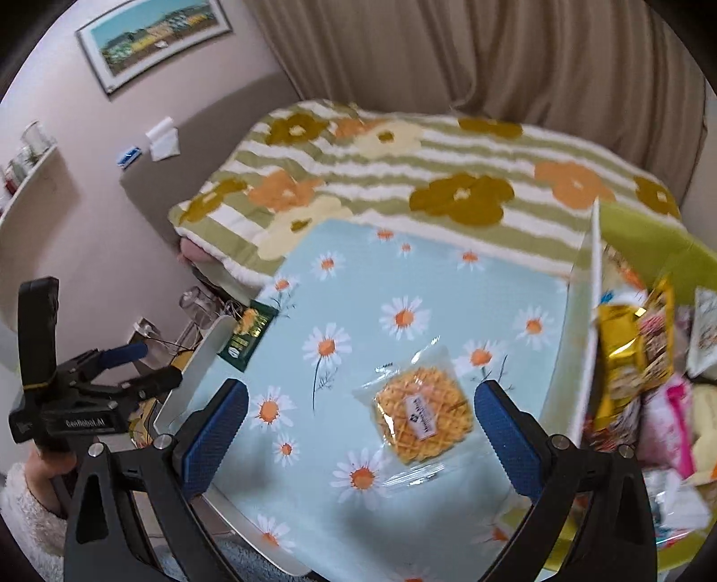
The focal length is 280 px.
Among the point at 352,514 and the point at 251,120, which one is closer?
the point at 352,514

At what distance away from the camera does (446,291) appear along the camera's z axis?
31.8 centimetres

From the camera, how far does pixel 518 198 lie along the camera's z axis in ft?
2.022

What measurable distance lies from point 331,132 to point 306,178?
34.9 centimetres

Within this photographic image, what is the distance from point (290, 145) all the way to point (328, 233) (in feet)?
2.738

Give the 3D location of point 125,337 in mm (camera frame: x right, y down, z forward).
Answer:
(-1192, 158, 1015)

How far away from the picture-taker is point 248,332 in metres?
0.354

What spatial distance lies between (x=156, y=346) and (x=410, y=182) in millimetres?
1404

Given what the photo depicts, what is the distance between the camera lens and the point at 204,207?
0.832 metres

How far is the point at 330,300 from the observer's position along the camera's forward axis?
356mm

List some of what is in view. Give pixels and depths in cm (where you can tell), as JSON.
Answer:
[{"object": "daisy-print table", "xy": [403, 286], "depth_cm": 33.8}, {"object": "clear-wrapped round waffle snack", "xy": [424, 413]}, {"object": "dark green snack packet", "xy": [246, 334], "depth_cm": 35.3}, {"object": "green box", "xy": [649, 250]}, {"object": "flower-and-stripe quilt", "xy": [403, 170], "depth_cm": 79.8}, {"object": "curtain", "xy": [471, 58]}]

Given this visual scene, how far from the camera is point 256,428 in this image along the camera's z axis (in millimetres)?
284

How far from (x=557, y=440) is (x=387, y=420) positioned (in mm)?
185

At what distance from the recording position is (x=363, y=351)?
30.5 centimetres

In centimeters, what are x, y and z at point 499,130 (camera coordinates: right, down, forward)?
(53.5, -67.6, 80.3)

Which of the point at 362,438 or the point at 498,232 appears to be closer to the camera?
the point at 362,438

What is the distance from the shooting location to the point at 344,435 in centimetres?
25.8
